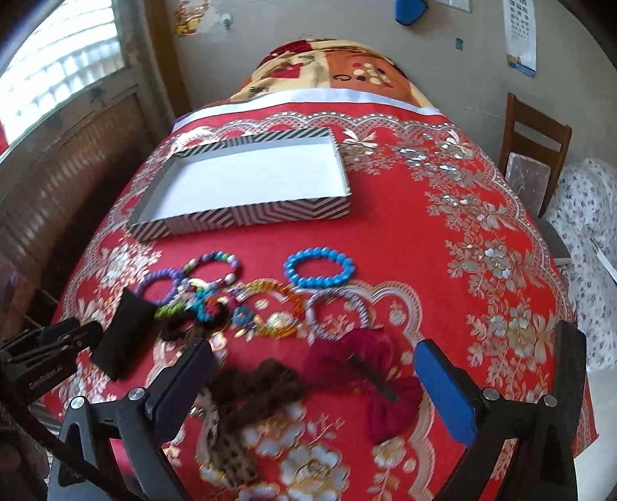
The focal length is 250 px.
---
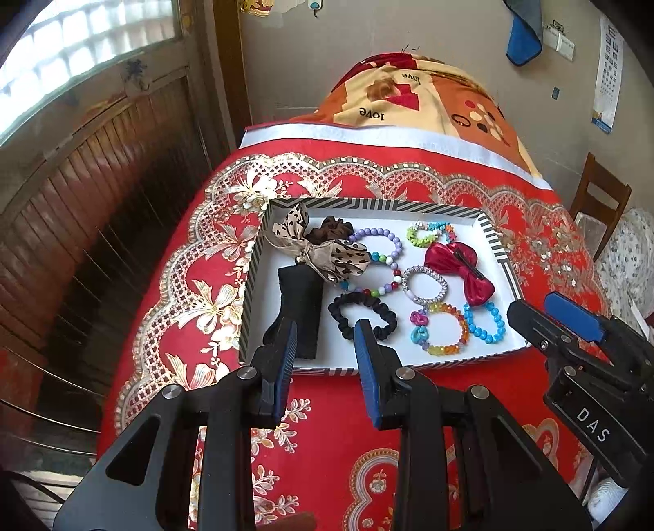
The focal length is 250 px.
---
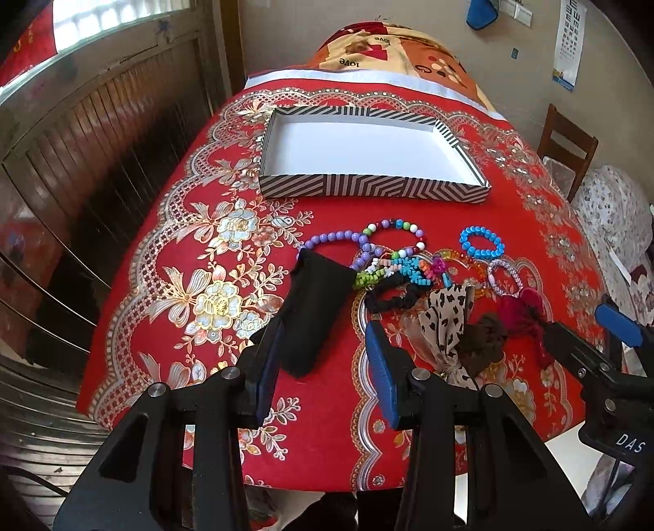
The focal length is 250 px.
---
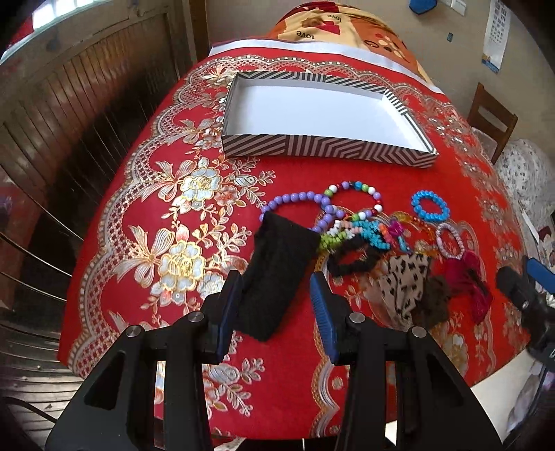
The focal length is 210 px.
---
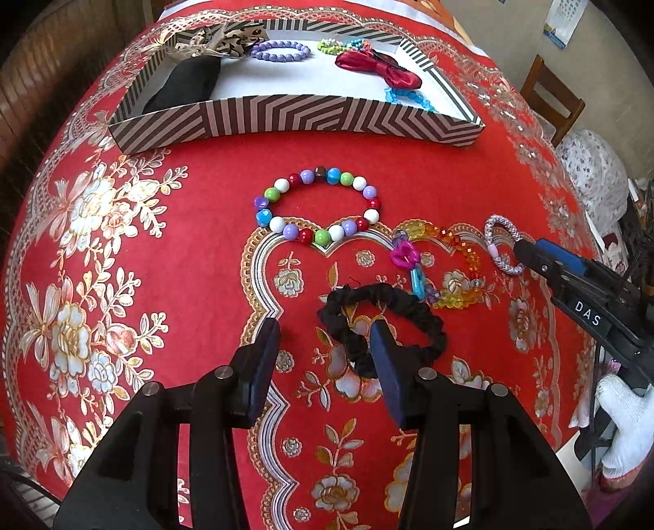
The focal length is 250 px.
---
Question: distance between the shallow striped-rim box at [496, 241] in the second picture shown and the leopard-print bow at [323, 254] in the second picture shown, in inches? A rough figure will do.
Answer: 10

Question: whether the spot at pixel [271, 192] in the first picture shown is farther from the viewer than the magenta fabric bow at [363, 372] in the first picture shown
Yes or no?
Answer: Yes.

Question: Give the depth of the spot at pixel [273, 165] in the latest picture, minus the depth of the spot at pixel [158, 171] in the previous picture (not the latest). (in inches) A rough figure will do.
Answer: -4

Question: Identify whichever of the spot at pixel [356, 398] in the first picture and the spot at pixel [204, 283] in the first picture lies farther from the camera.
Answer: spot at pixel [204, 283] in the first picture

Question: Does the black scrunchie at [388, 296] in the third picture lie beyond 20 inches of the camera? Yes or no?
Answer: No.

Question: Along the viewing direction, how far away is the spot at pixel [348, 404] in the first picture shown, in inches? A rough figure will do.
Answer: 7

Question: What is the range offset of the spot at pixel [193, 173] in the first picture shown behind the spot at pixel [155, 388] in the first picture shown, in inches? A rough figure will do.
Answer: 14

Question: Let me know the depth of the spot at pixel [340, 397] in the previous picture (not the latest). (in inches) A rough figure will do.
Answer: 6

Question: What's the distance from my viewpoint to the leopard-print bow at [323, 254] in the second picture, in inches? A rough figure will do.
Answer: 10

